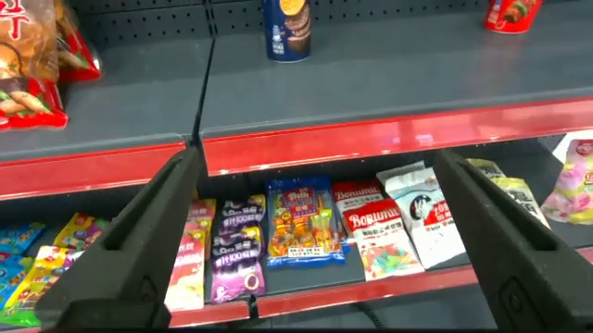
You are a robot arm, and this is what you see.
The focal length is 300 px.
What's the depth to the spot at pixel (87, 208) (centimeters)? 80.0 cm.
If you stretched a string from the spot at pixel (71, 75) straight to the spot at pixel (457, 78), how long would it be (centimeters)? 53.1 cm.
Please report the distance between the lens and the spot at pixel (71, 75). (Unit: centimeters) 44.0 cm.
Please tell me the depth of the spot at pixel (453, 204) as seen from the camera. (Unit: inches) 4.6 in.
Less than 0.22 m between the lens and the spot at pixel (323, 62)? No.
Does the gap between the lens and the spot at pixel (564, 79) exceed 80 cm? No.
